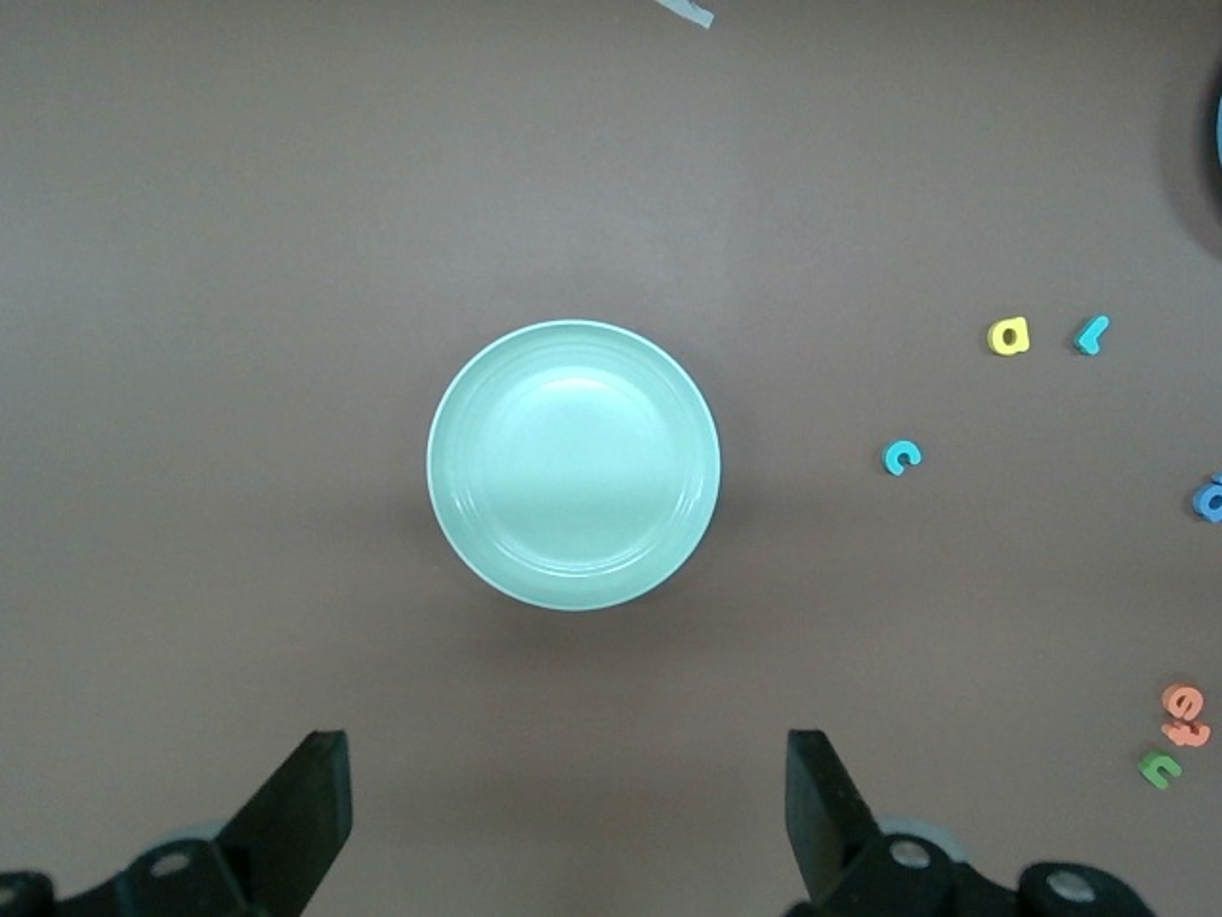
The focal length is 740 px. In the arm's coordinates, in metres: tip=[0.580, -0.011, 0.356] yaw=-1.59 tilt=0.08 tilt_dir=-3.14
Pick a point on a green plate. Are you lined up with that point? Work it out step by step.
Green plate: at (573, 465)
Where the gripper would land: (601, 468)
Error right in the image: about -0.019 m
Error up in the image: about 0.003 m
Image right, in the arm's axes = (cos(yaw), sin(yaw)) = (cos(-1.59), sin(-1.59)) = (-0.019, -1.000)
Image up, in the arm's axes = (-sin(yaw), cos(yaw)) = (1.000, -0.019)
Move = error right * image right + error up * image up = -0.019 * (-0.019, -1.000) + 0.003 * (1.000, -0.019) = (0.003, 0.019) m
New position = tip + move = (0.580, -0.011) + (0.003, 0.019) = (0.583, 0.008) m
Length of the move = sqrt(0.003^2 + 0.019^2) = 0.019 m
Lined up (within 0.02 m)? 0.019 < 0.02, so yes
